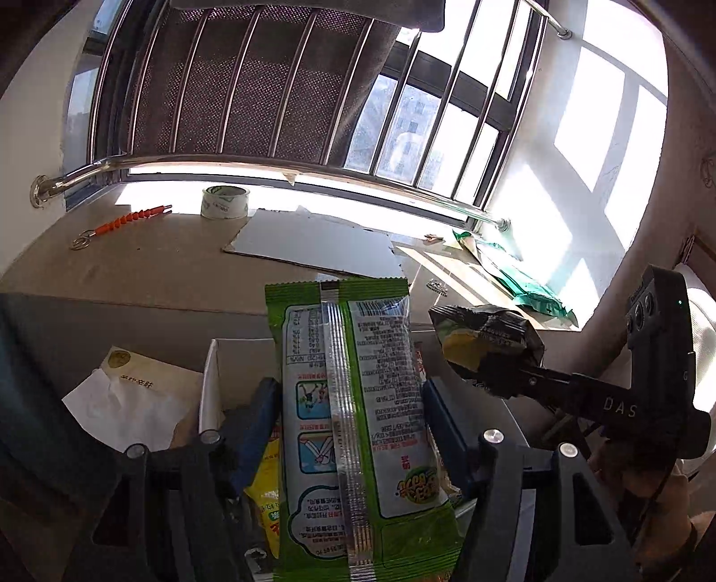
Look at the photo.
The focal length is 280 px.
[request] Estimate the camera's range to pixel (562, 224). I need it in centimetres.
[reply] Approx. 57.1 centimetres
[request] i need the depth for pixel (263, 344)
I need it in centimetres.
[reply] Approx. 24.8 centimetres
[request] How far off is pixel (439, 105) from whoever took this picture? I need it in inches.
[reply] Approx. 20.9 inches
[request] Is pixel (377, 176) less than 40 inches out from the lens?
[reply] Yes
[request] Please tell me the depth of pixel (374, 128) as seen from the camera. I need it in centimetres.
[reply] Approx. 57.1 centimetres
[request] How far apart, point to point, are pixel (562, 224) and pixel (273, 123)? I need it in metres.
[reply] Approx. 0.790 metres
